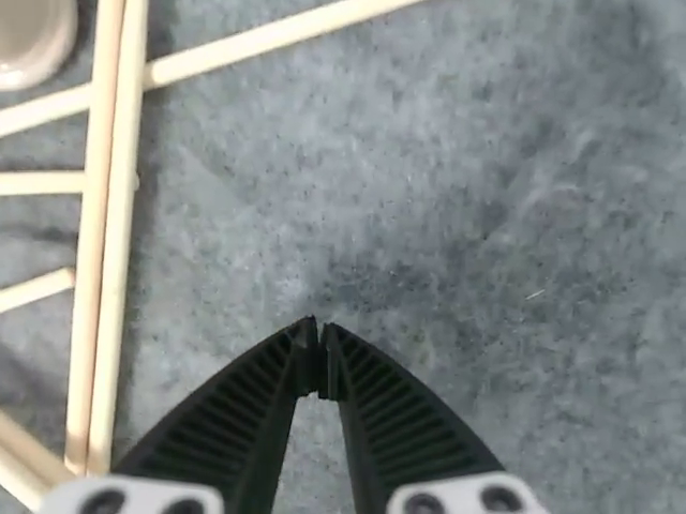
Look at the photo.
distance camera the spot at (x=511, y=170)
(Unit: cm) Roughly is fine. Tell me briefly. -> In this image, the depth of the spot at (x=511, y=170) is roughly 13 cm.
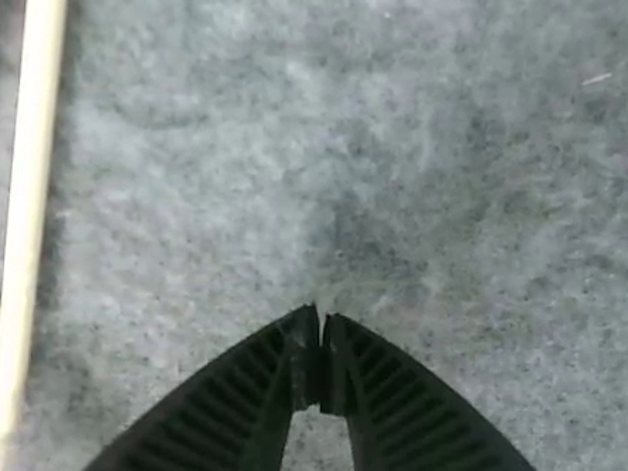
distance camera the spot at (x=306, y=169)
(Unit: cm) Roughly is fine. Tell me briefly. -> In this image, the depth of the spot at (x=306, y=169) is roughly 12 cm.
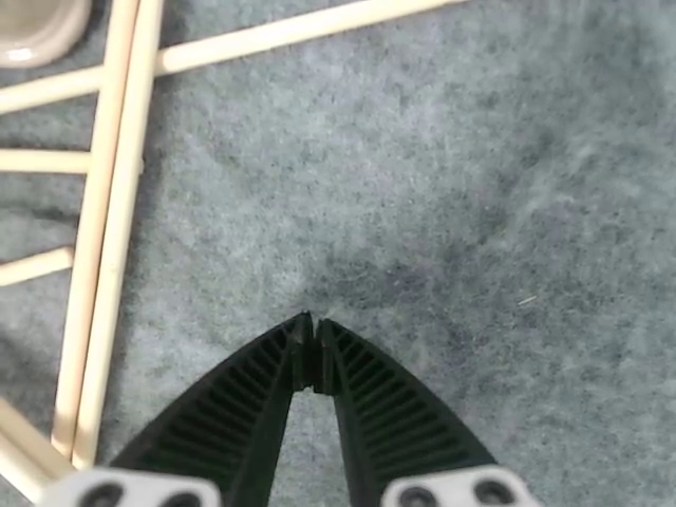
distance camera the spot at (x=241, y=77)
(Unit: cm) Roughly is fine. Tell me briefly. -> In this image, the depth of the spot at (x=241, y=77) is roughly 13 cm.
